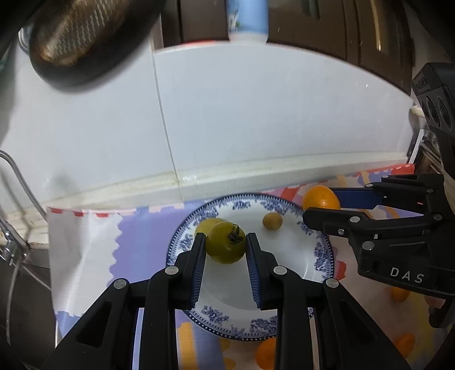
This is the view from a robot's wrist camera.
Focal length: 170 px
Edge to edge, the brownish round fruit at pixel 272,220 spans three centimetres.
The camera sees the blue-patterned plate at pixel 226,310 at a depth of sixteen centimetres.
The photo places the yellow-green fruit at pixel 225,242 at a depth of ten centimetres.
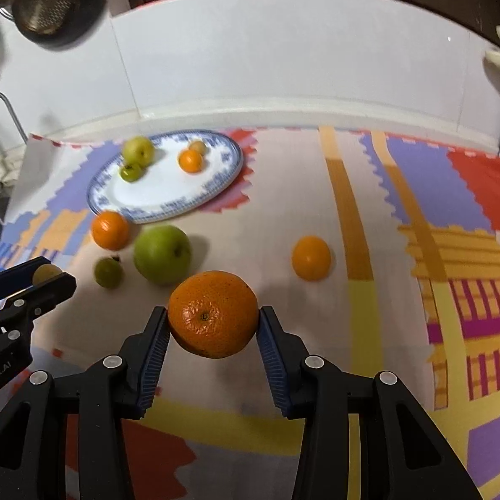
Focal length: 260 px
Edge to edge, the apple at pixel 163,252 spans five centimetres.
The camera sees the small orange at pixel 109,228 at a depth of twenty-four centimetres.
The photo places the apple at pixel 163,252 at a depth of nineteen centimetres.
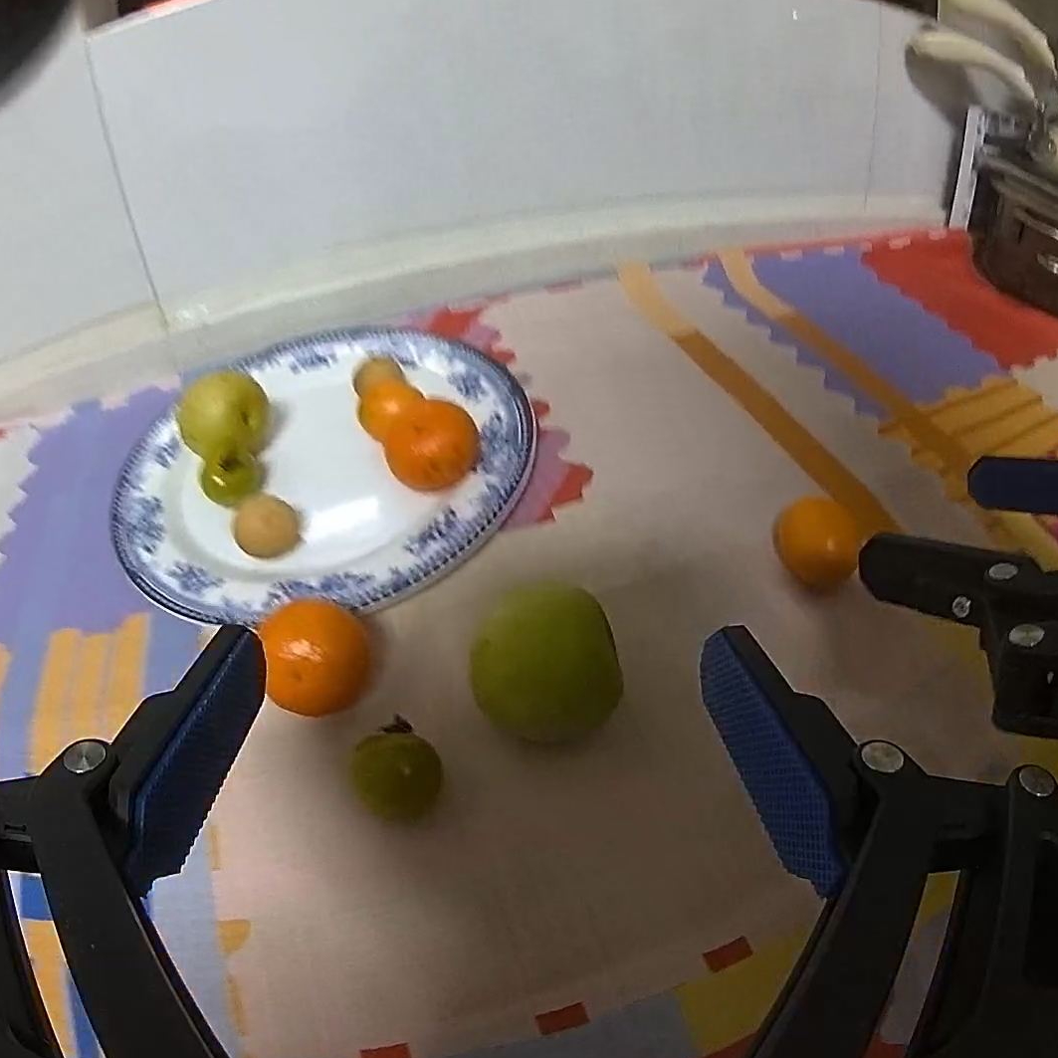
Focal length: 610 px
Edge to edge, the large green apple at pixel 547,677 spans four centimetres.
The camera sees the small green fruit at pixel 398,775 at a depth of sixteen centimetres.
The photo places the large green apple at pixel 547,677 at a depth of sixteen centimetres.
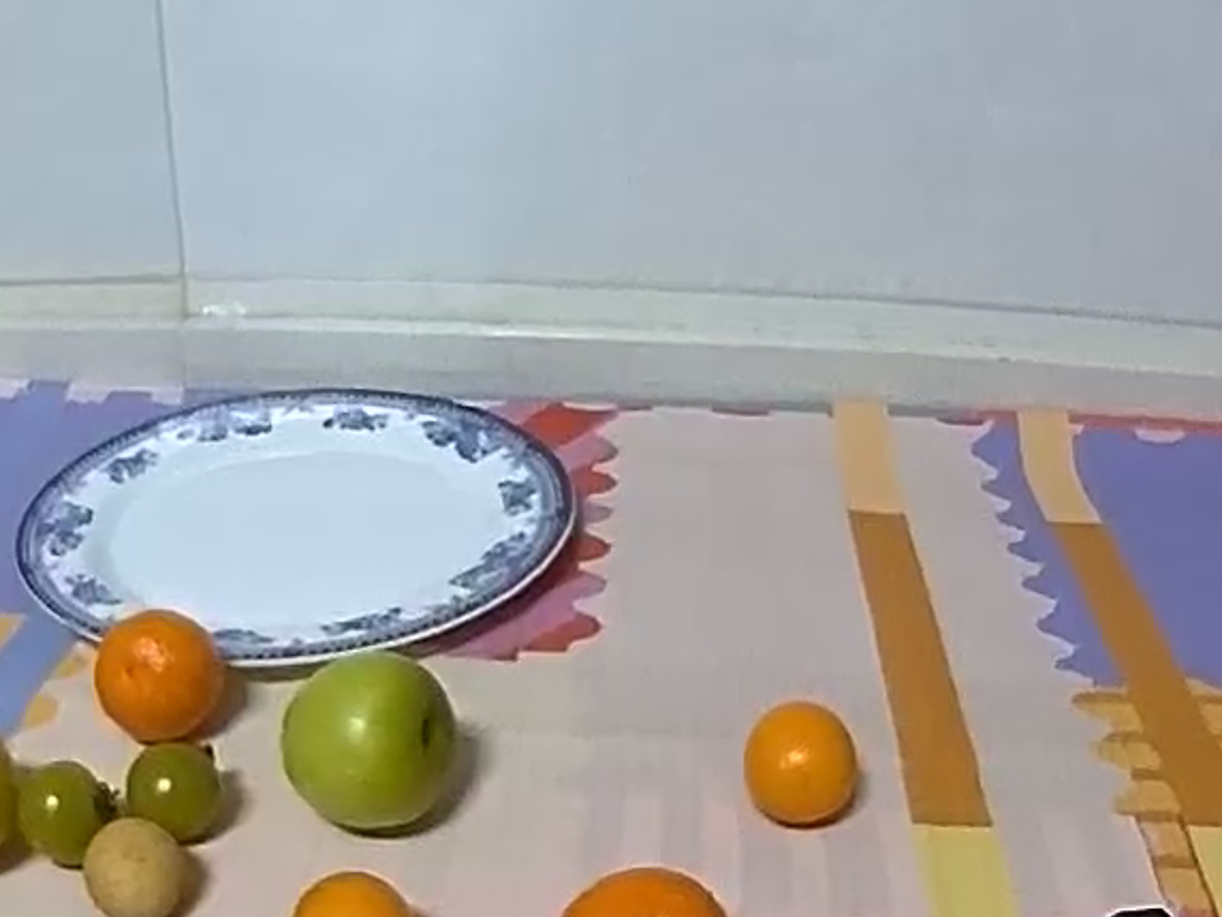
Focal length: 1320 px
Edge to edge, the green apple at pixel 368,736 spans five centimetres.
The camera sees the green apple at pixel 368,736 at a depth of thirty-four centimetres.
